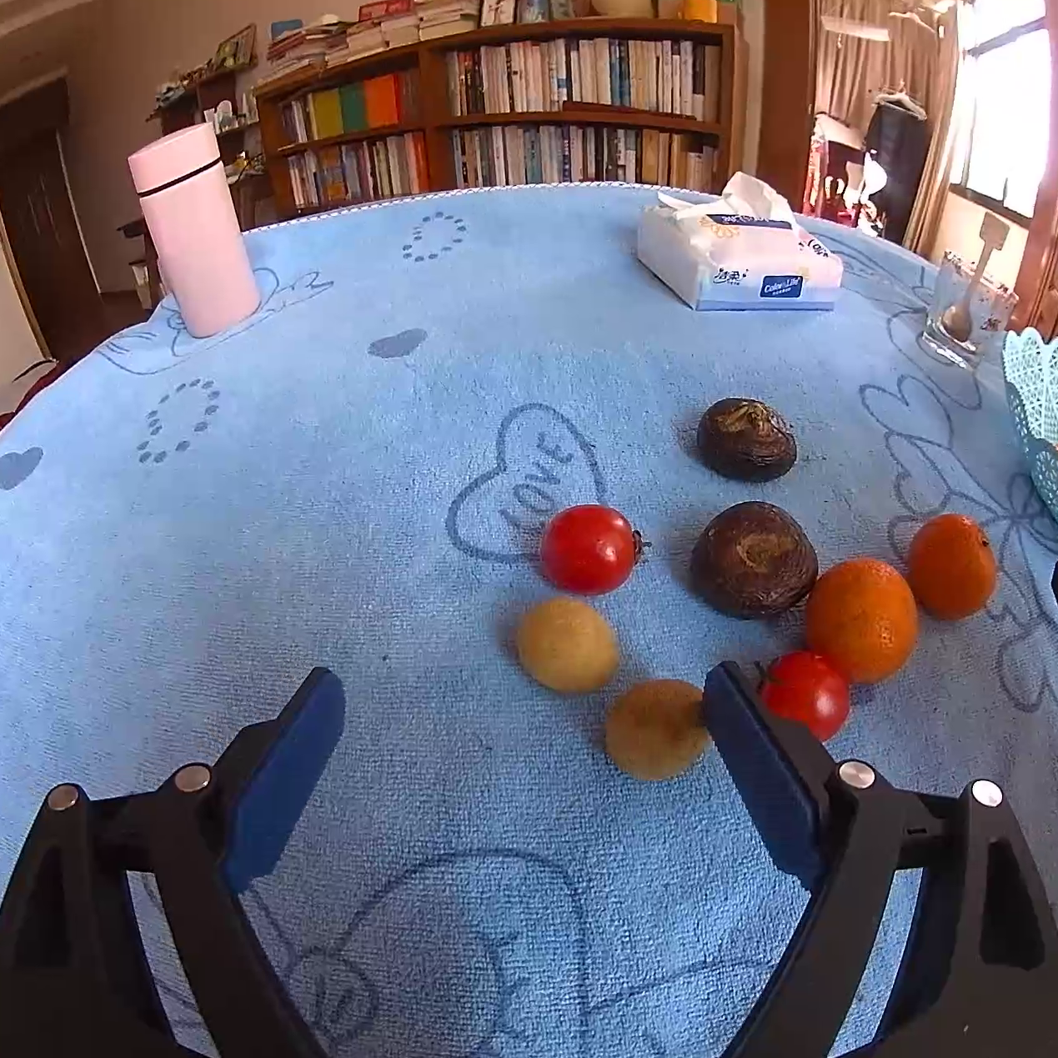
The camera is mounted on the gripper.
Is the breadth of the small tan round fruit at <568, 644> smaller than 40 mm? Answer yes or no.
Yes.

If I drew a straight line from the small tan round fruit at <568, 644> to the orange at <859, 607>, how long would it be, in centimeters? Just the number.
8.4

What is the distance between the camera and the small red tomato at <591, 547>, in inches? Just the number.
5.8

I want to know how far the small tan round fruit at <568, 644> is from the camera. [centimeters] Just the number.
12.9

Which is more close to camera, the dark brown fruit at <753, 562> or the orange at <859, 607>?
orange

